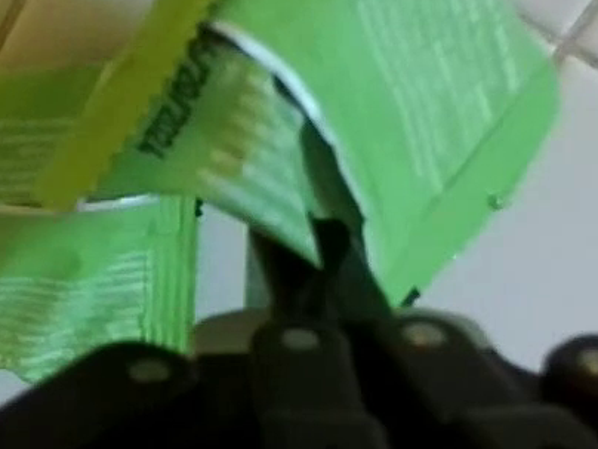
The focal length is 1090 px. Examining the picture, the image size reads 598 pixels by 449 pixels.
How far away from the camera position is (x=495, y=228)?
10.81 inches

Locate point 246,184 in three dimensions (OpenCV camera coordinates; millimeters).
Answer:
(-7, -5, 145)

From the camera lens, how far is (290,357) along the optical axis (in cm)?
12.5

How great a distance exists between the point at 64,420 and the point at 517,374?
5.2 cm

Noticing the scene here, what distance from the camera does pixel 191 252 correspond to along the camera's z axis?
26.5cm

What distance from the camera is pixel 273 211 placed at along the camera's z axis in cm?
14.8

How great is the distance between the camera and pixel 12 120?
0.777 feet

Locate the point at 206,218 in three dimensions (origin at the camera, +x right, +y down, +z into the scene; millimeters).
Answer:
(-23, -1, 271)

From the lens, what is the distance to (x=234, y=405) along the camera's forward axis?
125 mm

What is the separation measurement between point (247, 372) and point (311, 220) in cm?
3.5

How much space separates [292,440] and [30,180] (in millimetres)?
154

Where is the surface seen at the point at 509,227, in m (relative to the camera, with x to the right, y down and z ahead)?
(0.049, 0.000, 0.275)

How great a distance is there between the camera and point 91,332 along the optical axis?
0.874ft

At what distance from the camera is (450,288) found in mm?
282

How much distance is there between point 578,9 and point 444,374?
150mm

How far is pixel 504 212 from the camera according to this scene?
0.273 m
